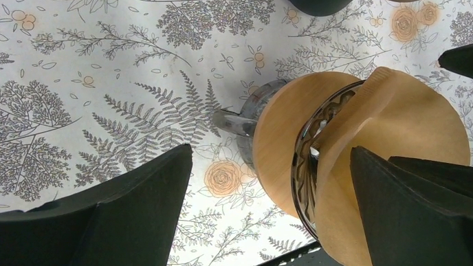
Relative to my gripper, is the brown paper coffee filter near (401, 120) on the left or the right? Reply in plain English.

Confirmed: right.

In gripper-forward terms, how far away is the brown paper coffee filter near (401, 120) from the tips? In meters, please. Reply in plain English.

About 0.017 metres along the axis.

